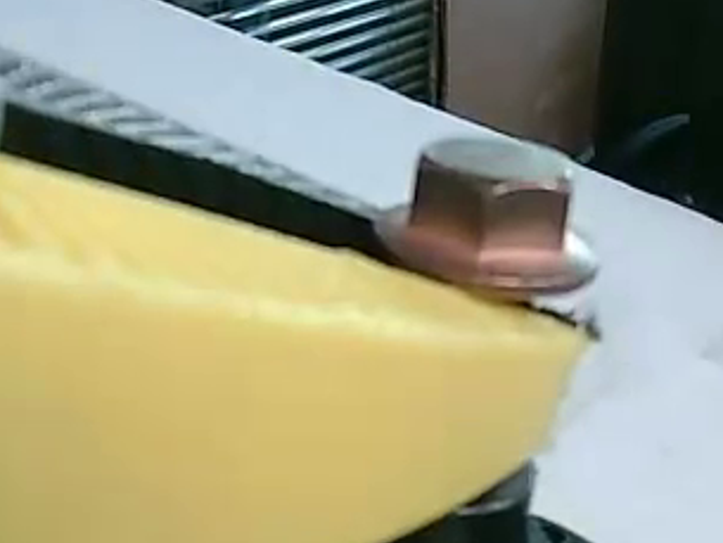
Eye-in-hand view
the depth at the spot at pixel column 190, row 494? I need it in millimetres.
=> 61 mm
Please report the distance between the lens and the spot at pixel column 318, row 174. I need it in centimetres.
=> 47.4 cm
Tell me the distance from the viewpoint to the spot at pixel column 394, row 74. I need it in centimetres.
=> 112.6 cm
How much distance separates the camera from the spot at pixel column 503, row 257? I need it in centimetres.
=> 9.5 cm
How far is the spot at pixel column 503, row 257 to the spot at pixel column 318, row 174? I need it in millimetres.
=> 382 mm
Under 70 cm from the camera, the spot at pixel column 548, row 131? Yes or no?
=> No
